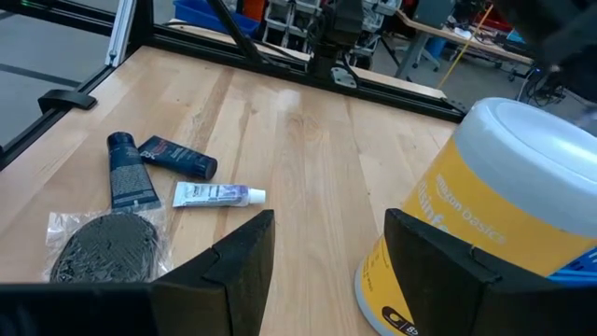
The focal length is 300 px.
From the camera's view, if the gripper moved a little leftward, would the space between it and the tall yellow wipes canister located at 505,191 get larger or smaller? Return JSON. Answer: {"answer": "larger"}
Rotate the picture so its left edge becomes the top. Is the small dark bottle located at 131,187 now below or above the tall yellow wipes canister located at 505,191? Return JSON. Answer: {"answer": "above"}
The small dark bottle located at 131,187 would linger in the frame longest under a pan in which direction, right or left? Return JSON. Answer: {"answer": "left"}
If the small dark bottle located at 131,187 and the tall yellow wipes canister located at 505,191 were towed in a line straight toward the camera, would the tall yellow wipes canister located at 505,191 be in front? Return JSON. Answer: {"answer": "yes"}
